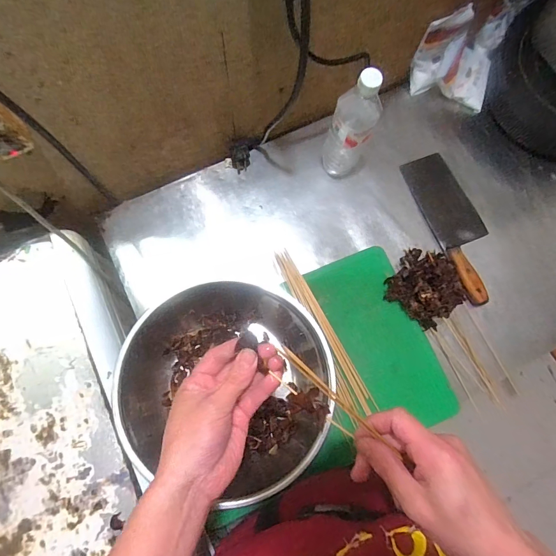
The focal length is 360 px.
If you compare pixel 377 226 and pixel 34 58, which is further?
pixel 377 226

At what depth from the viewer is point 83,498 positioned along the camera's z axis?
0.515 m

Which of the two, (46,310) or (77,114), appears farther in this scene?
(46,310)

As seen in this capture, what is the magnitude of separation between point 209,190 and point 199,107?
0.166m

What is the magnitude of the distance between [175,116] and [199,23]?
0.151 metres

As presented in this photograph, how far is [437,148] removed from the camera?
29.98 inches

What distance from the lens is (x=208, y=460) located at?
321 millimetres

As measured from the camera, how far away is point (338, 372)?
2.067ft

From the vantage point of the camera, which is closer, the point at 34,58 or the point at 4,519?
the point at 34,58

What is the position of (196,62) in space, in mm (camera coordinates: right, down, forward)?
(-114, -298, 506)

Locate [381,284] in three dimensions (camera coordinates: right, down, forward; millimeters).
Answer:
(188, 12, 661)

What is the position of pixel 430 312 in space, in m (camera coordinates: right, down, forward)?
(0.264, 0.059, 0.631)

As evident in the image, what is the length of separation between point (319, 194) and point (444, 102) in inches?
13.59

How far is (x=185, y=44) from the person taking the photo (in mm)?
473

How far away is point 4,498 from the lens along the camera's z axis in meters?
0.512

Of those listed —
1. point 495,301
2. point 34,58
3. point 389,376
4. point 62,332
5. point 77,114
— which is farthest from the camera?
point 495,301

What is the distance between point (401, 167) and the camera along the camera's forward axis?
0.746 metres

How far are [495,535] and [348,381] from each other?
1.171ft

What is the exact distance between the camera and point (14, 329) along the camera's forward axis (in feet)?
1.863

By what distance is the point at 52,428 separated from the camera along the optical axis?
0.534m

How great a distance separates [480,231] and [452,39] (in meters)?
0.370

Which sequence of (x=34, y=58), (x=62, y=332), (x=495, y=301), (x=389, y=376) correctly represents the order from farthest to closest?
(x=495, y=301) > (x=389, y=376) > (x=62, y=332) > (x=34, y=58)

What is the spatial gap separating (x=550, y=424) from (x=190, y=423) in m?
1.642
